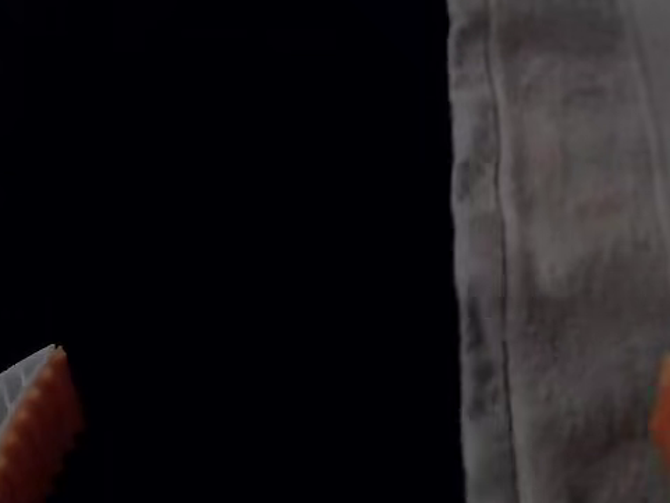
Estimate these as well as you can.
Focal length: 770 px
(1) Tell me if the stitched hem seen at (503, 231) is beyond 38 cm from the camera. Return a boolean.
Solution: False
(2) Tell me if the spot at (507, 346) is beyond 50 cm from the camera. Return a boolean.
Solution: False
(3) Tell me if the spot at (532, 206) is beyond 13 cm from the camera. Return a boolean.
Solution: True
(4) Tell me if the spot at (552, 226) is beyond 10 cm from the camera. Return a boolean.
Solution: True
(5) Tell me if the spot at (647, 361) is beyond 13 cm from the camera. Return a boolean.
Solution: True
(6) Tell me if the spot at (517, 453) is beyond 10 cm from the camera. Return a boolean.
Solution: True
